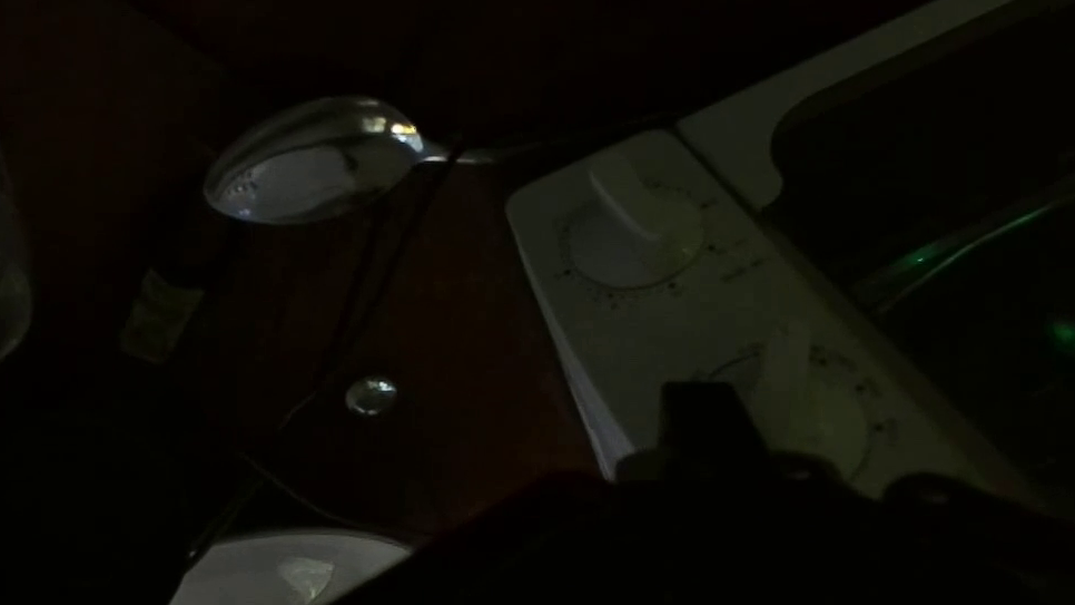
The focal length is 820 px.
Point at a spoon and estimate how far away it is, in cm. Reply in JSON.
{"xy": [312, 164], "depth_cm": 22.8}
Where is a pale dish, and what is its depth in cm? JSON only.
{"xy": [273, 604], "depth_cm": 40.2}
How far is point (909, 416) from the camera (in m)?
0.186
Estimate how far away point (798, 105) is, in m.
0.258
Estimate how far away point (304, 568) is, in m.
0.382
